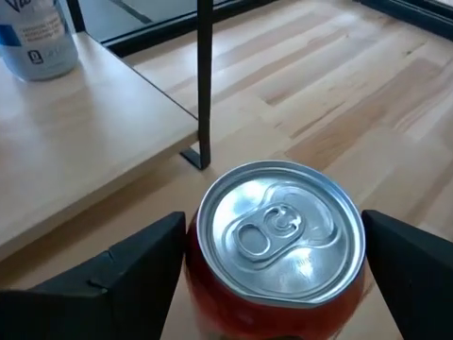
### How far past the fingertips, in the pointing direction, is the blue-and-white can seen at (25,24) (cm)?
15.2 cm

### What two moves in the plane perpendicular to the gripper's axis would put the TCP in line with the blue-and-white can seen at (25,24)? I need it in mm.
left: 177 mm / up: 82 mm

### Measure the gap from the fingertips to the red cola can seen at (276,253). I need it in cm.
1.8 cm

